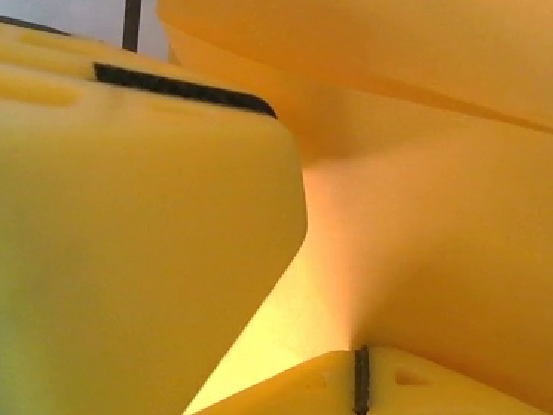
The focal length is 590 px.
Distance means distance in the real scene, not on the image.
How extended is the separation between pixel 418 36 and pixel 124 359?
0.05 metres

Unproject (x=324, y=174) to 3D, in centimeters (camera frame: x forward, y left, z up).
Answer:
(8.8, -0.7, 0.5)

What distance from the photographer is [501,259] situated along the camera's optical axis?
2.94 inches

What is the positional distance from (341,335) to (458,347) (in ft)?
0.07

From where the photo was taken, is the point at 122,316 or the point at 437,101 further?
the point at 437,101

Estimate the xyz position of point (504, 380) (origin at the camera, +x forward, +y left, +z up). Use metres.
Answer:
(0.080, -0.032, -0.024)

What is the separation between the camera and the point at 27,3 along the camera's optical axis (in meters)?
0.12

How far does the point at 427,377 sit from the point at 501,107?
3.7 centimetres

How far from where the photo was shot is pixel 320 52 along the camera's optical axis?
8.4 centimetres

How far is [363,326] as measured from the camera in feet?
0.30

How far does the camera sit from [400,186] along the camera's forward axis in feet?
0.27

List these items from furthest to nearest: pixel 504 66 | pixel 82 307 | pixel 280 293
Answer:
pixel 280 293 → pixel 504 66 → pixel 82 307

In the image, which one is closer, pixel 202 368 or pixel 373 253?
pixel 202 368

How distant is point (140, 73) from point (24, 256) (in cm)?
3.7

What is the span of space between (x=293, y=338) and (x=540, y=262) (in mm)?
46

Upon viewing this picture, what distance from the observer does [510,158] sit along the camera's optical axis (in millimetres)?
71

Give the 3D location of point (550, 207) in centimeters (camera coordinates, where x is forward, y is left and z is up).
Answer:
(6.9, -3.4, 0.0)

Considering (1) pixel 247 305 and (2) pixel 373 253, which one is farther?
(2) pixel 373 253

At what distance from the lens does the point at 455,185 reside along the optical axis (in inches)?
2.99

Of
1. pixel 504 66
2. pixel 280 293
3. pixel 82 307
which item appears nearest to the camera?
pixel 82 307

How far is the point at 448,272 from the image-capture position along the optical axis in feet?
0.26

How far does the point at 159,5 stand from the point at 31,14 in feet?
0.12

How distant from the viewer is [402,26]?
75 mm
